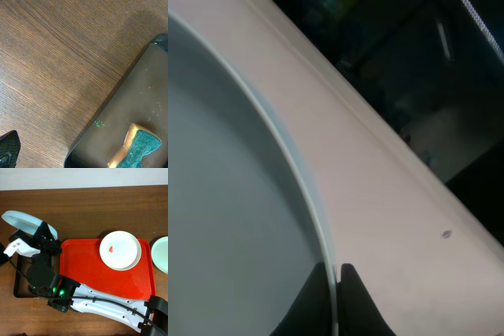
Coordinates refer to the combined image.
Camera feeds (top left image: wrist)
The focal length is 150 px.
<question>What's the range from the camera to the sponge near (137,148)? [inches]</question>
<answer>Estimated at 9.8 inches.</answer>
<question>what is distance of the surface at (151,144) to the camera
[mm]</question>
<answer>I'd say 247 millimeters.</answer>
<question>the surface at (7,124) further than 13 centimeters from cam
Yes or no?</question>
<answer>Yes.</answer>
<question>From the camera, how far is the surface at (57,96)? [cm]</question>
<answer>The depth is 26.0 centimeters.</answer>
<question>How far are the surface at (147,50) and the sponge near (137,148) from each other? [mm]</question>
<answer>Approximately 170 millimeters.</answer>
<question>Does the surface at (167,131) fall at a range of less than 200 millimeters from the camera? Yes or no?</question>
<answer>No.</answer>
